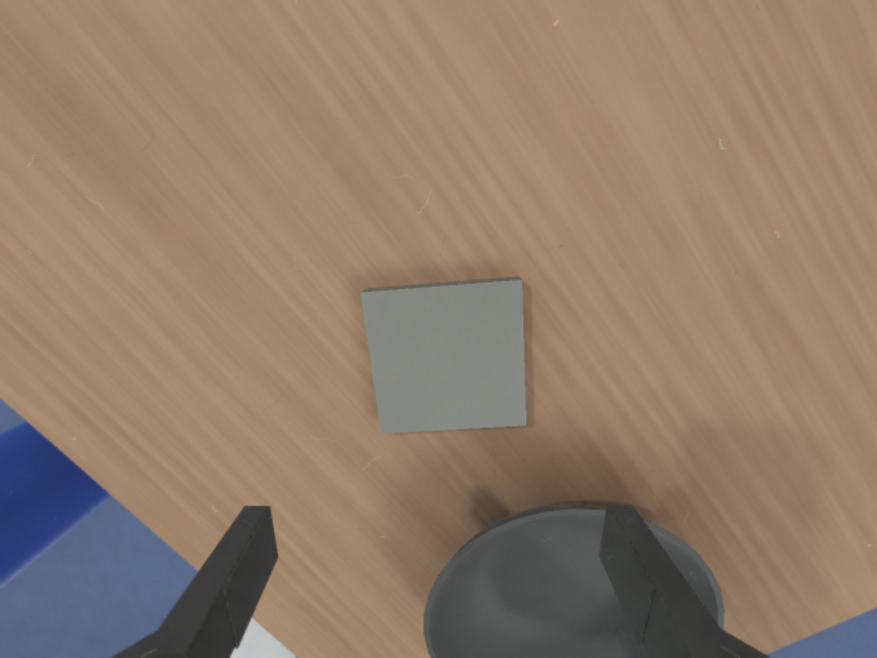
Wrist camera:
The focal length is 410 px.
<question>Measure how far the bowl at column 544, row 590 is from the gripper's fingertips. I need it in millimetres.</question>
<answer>177 millimeters.</answer>
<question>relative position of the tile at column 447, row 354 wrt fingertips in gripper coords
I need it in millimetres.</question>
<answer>Right: 4 millimeters, up: 15 millimeters, forward: 93 millimeters.</answer>
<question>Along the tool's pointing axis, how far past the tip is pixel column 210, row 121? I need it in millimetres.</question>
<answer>110 millimeters.</answer>
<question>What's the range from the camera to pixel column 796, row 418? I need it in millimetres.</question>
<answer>208 millimeters.</answer>
